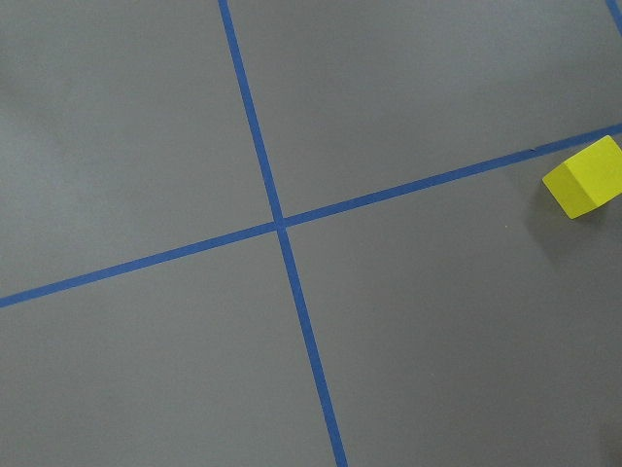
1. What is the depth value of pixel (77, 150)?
49.7 centimetres
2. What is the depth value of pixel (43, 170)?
49.6 centimetres
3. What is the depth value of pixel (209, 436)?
43.4 centimetres
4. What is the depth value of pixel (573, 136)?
45.4 centimetres
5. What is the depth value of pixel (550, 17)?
47.7 centimetres
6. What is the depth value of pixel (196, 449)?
43.3 centimetres
